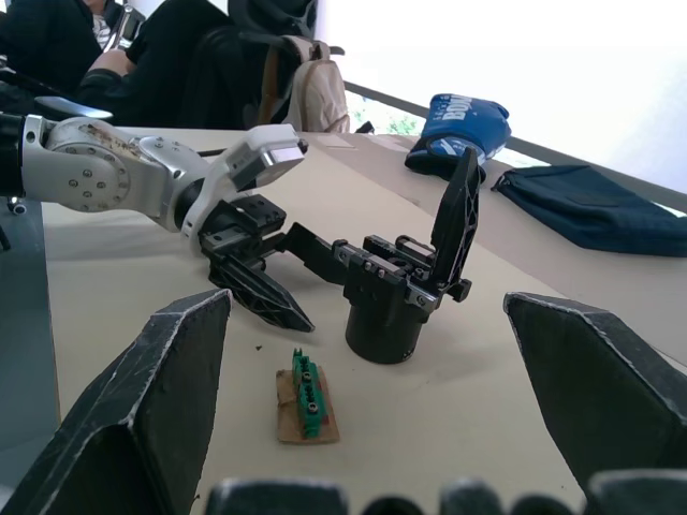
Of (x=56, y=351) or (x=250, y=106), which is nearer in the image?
(x=56, y=351)

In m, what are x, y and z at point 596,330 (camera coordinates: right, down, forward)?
(0.042, 0.013, 0.072)

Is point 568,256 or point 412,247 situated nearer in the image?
point 412,247

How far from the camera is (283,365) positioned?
0.809 ft

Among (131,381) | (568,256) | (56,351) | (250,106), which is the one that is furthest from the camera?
(250,106)

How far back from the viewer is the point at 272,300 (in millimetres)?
266

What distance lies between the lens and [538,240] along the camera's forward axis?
1.660 ft

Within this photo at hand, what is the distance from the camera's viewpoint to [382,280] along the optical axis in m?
0.235

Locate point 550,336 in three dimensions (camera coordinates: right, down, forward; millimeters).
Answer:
(41, 16, 85)

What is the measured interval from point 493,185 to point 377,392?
1.839 ft

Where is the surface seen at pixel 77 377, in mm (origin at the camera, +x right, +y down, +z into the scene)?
(-138, 61, 213)

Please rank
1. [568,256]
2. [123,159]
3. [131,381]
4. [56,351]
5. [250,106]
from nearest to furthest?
1. [131,381]
2. [56,351]
3. [123,159]
4. [568,256]
5. [250,106]

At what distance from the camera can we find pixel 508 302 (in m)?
0.102

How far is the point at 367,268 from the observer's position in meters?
0.239

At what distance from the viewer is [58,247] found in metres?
0.313

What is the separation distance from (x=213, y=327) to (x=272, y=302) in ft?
0.580

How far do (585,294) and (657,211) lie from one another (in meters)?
0.283

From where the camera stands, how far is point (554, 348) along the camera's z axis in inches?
3.30

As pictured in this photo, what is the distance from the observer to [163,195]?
30.8cm

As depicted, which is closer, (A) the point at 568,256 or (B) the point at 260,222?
(B) the point at 260,222

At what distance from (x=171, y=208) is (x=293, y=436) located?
0.193 metres

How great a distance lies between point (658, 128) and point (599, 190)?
0.282 metres

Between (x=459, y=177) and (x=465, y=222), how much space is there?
0.023 meters
